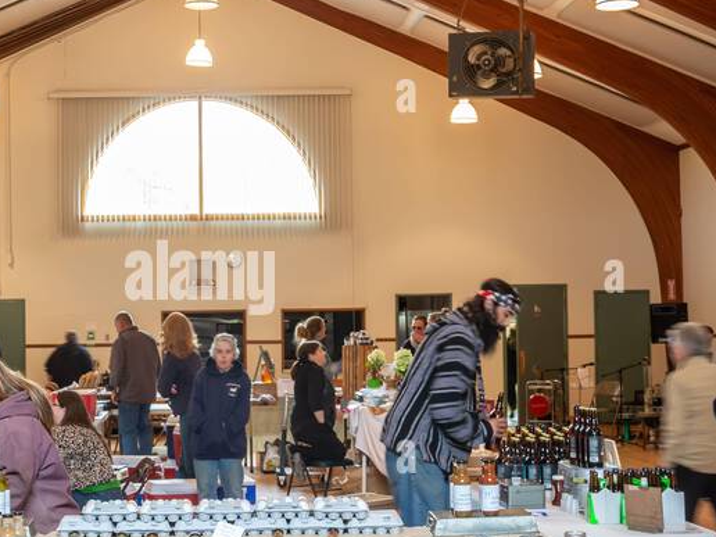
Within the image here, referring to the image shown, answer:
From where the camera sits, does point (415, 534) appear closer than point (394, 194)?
Yes

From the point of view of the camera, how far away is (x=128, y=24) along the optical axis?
16.3m

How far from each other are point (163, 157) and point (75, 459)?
11277 millimetres

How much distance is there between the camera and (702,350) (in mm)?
5552

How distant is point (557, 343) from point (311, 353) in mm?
7722

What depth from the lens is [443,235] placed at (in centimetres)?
1663

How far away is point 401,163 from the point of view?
16.6 m

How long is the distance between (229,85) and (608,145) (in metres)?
4.81

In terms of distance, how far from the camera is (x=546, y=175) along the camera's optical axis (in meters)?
16.9

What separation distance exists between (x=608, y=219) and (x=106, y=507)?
1343 cm

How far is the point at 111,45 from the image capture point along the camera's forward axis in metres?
16.3

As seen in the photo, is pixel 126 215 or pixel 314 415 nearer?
pixel 314 415

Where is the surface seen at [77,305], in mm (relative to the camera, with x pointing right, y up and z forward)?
(-3541, -468, 16015)

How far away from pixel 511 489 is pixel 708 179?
12076 mm

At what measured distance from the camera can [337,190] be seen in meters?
16.5

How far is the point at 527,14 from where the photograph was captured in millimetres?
13710

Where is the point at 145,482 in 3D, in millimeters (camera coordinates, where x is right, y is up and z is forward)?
(-1016, -1022, 6064)

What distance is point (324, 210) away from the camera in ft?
53.9

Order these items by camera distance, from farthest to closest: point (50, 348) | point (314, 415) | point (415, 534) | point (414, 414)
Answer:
point (50, 348)
point (314, 415)
point (414, 414)
point (415, 534)

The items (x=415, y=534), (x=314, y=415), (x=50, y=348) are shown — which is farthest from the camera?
(x=50, y=348)

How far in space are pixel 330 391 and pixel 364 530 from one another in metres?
5.81

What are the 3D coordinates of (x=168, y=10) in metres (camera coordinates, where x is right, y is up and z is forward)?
(-2.41, 3.27, 16.43)

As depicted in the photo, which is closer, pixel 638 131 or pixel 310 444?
pixel 310 444
